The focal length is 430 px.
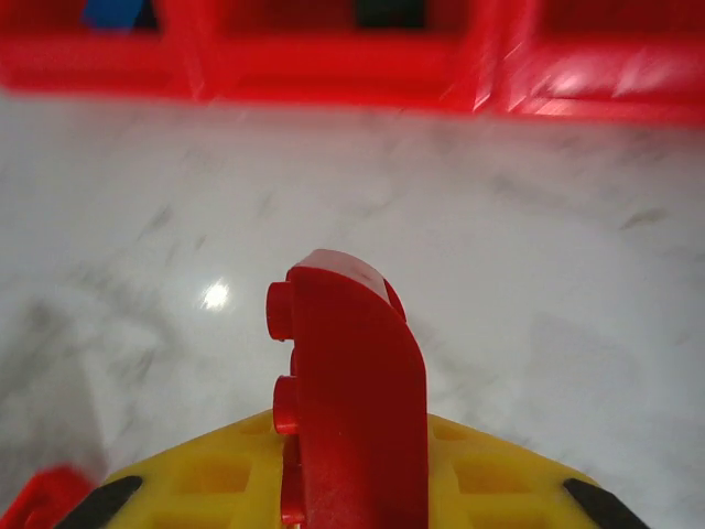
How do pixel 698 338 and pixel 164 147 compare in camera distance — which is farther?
pixel 164 147

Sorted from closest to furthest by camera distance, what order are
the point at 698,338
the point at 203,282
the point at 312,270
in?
the point at 312,270
the point at 698,338
the point at 203,282

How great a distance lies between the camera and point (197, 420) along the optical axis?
8.02 inches

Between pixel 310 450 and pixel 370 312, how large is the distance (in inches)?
0.87

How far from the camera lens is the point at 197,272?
215 millimetres

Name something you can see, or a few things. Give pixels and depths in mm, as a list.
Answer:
- upright red lego (350, 397): 65 mm

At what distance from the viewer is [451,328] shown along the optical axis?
18.8 centimetres

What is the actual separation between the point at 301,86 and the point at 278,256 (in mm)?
77

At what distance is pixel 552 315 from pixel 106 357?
21.3 cm

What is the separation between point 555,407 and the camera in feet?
0.576

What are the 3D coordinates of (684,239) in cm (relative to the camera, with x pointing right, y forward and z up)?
(13.6, 17.5, 1.2)

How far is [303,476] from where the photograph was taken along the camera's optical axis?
0.064m

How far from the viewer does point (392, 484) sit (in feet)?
0.206

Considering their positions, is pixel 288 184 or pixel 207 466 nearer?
pixel 207 466

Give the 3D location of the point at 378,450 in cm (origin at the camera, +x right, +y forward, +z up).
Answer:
(0.4, 6.4, -2.7)

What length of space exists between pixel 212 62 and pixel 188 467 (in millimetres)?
159

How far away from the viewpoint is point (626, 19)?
18.8 centimetres

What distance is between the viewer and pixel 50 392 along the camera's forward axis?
0.221 meters
